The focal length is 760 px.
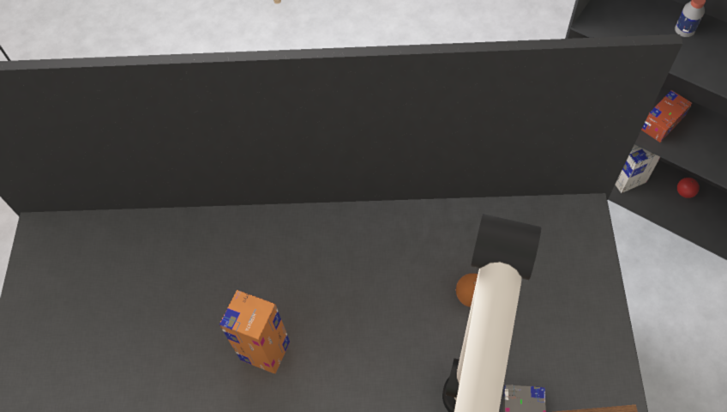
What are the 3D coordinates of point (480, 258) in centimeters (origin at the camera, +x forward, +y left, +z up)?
(92.4, -14.2, -6.4)

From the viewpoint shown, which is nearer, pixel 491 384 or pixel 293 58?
pixel 491 384

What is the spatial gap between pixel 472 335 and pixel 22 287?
1090mm

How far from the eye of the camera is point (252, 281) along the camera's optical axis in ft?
5.210

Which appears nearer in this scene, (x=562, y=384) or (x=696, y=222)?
(x=562, y=384)

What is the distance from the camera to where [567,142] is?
1.475 m

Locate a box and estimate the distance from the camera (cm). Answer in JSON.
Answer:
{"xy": [255, 331], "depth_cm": 131.8}

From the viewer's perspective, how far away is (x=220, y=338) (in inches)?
60.24

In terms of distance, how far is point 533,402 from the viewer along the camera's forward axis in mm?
1415

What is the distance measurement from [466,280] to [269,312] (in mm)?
407

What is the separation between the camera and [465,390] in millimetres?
911

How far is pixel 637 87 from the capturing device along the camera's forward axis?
4.363 ft

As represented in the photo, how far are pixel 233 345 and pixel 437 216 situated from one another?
1.695 ft

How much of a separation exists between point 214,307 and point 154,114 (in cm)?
42.3

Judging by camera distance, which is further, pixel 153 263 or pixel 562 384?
pixel 153 263

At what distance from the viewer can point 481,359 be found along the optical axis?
2.976 ft

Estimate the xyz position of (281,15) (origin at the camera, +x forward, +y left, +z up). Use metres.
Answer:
(2.842, 0.305, 0.711)

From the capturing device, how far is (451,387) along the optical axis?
4.374 feet
